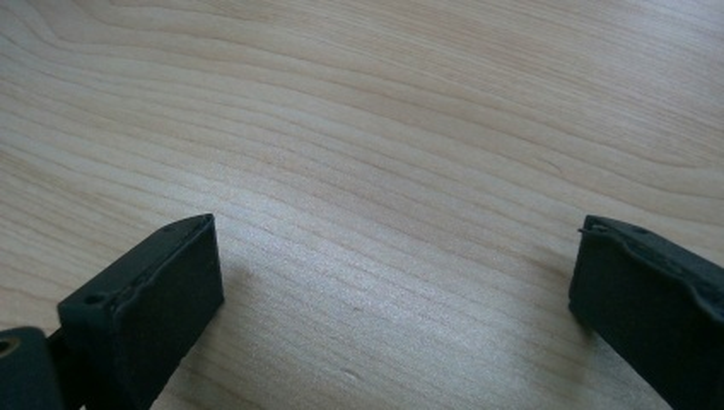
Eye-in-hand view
Please determine whether point (35, 282) is closer to the camera than point (209, 26). Return a boolean.

true

depth of point (646, 146)
(Unit: cm) Use a full sentence.

The camera's distance to point (646, 146) comes out to 11.7 cm.

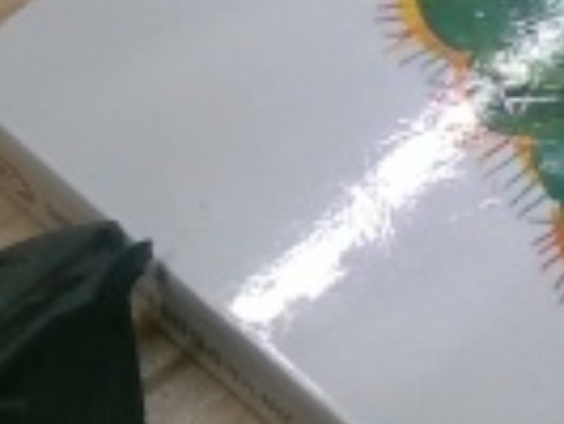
depth of point (485, 133)
(Unit: cm) Use a full sentence.

The camera's distance to point (485, 133) comes out to 8.9 cm.

